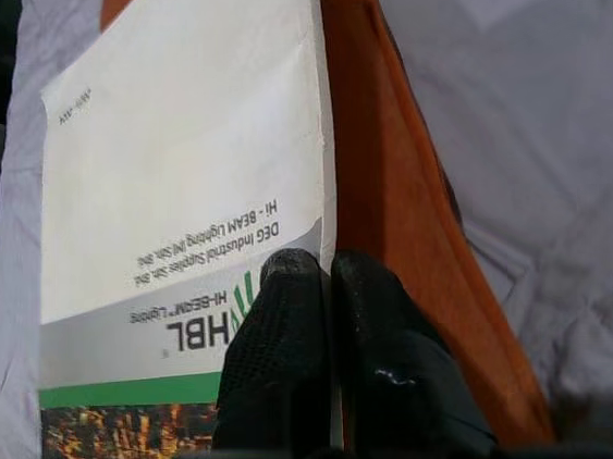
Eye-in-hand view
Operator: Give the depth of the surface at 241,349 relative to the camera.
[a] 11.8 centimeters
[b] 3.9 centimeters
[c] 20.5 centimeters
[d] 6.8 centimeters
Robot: [d]
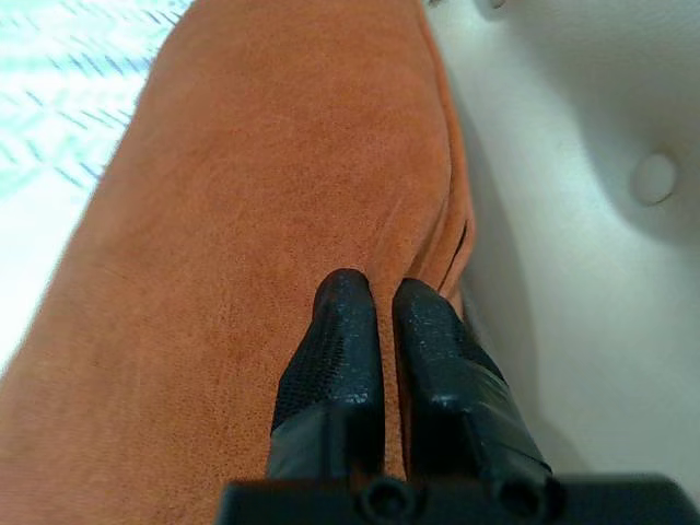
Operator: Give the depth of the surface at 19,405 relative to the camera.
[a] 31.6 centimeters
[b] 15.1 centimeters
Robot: [b]
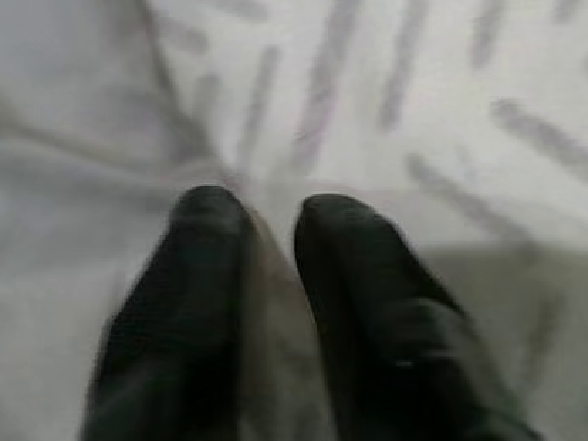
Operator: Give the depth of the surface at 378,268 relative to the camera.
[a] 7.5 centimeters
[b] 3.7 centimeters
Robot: [a]
